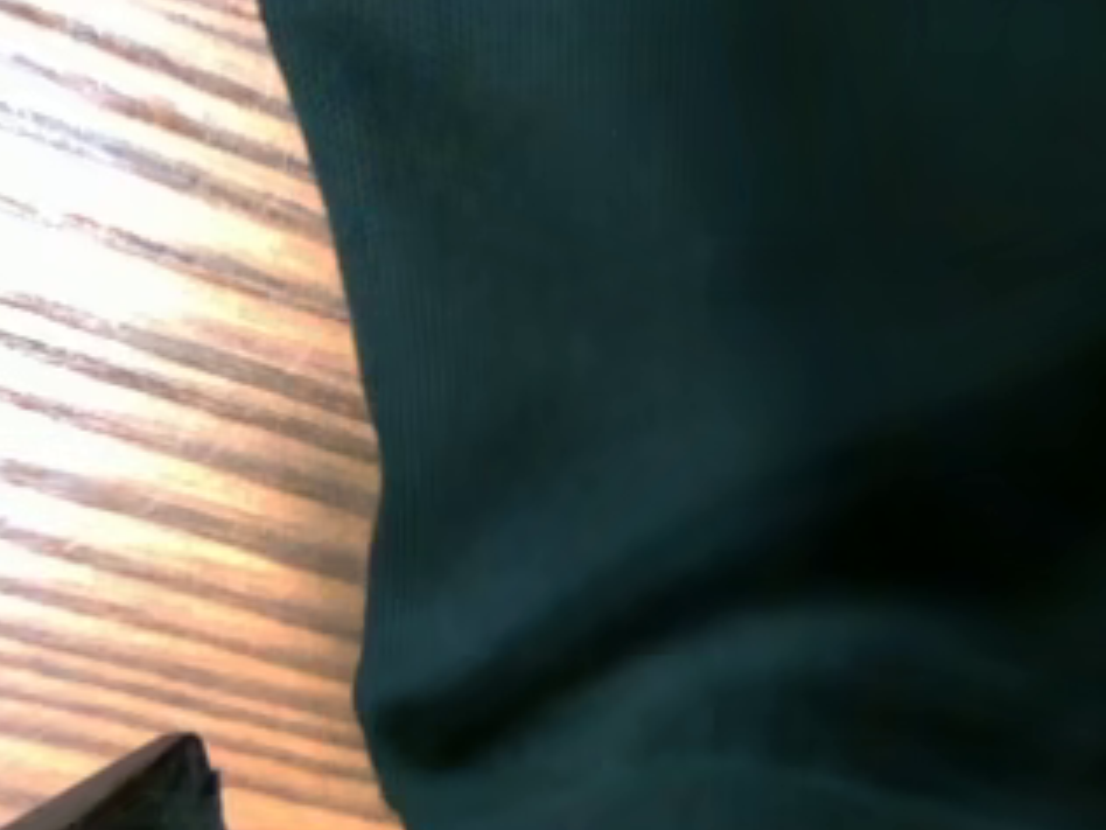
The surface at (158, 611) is 0.0 centimetres above the table.
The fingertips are 4.5 centimetres off the table.
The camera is 11.0 centimetres above the table.
